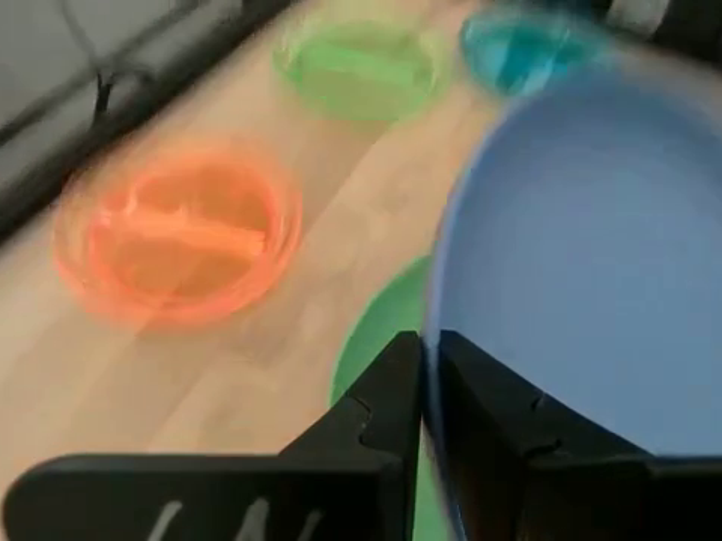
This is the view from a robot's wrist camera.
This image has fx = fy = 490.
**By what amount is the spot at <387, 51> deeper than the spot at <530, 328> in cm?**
By about 33.9 centimeters.

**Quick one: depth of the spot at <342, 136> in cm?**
The spot at <342, 136> sits about 39.6 centimeters away.

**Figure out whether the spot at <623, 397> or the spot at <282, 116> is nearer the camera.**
The spot at <623, 397> is closer.

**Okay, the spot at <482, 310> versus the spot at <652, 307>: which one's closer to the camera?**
Looks like the spot at <482, 310>.

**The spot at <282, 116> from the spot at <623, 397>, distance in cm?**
Close to 34.4 centimeters.

